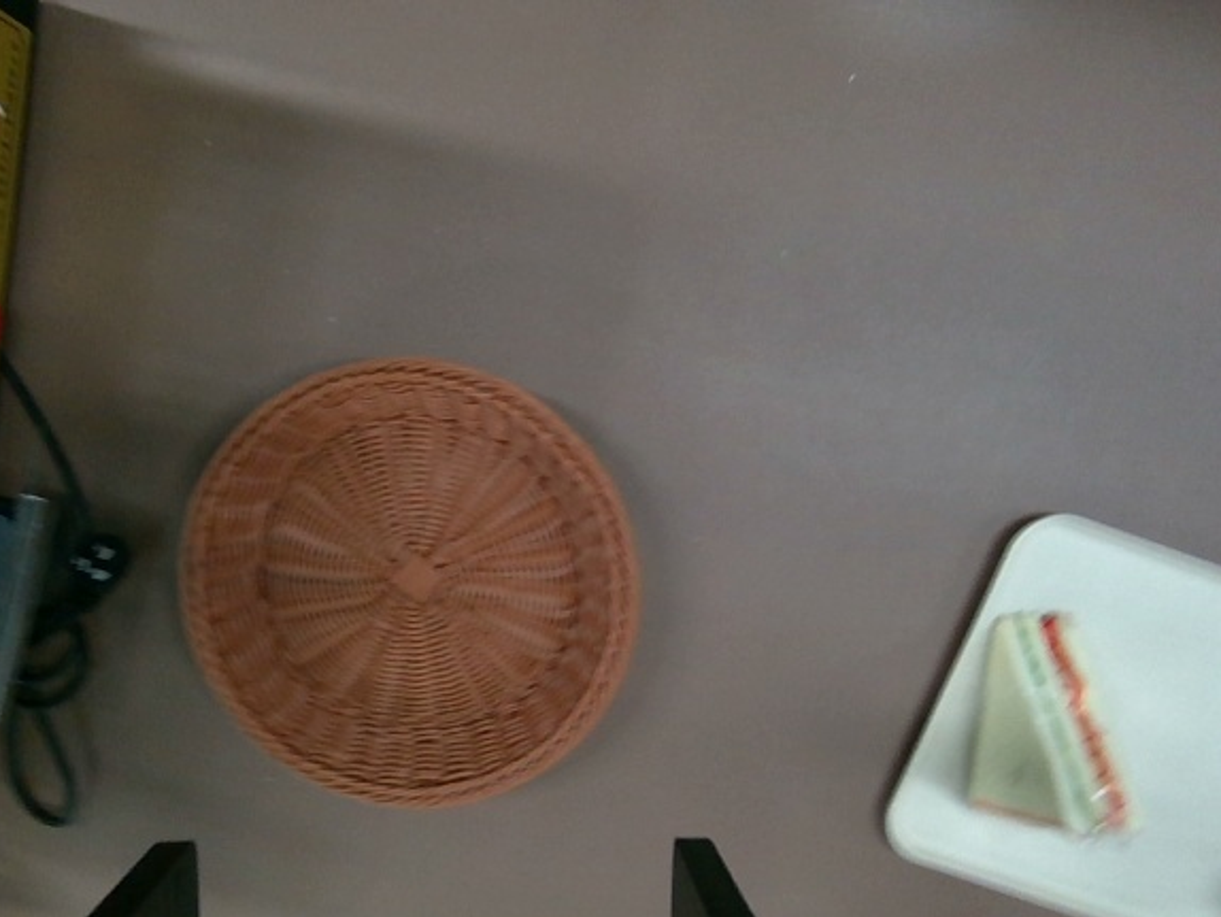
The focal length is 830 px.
Choose right or left: which side of the tray at (1147, 601) is the basket at (409, 573) on in the image?
a. right
b. left
Answer: b.
Does the basket at (409, 573) span more than 13cm in width?
a. No
b. Yes
Answer: b.
